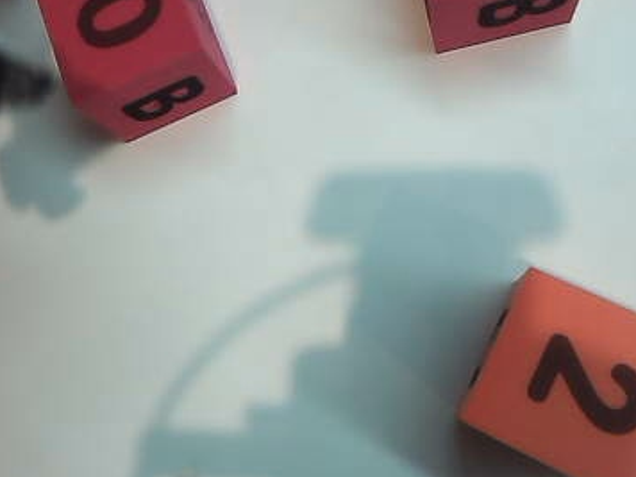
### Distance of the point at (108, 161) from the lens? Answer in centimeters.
I'd say 33 cm.

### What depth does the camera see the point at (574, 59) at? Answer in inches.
The depth is 12 in.

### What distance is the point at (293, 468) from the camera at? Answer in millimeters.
Somewhere near 299 mm.

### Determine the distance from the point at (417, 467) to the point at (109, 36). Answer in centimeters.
approx 19 cm

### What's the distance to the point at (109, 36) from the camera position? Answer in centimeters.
Somewhere near 28 cm.

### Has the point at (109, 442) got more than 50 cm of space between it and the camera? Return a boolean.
False

